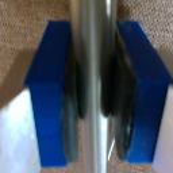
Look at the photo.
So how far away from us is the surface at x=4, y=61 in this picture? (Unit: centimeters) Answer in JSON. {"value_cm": 11.9}
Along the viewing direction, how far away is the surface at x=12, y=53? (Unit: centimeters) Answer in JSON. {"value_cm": 11.7}
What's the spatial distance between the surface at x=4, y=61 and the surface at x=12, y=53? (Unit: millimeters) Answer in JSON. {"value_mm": 8}
